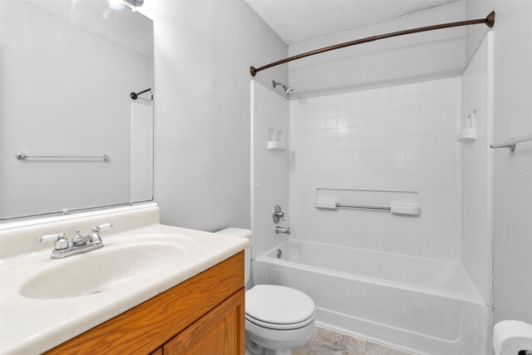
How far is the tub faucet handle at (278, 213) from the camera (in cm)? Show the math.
Edge pixels: (277, 204), (277, 224)
True size ≈ 19.1 cm
Size in pixels = 224 - 204 = 20 px
Focal length ≈ 240 px
Depth = focal length × true size / size in pixels = 240 × 19.1 / 20 = 229.2 cm
